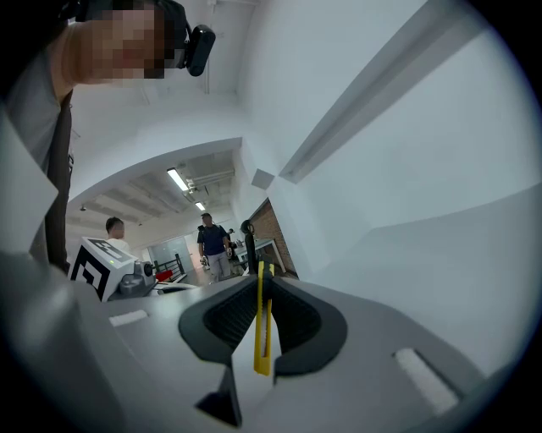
Let me know the depth of point [242, 261]. Use cm. Leave out the unit.
Answer: 221.9
Range to point [181, 115] (cm)? Leave out the unit.
Answer: 118.7
Estimate the distance between the camera and point [251, 251]. Use cm. Leave out the unit.
Answer: 151.9
How far is point [255, 311] from me, looking through this camera (cm)? Leave out the unit.
Answer: 9.2
what depth is point [156, 153] at
Use cm. Leave out the unit.
Answer: 104.4
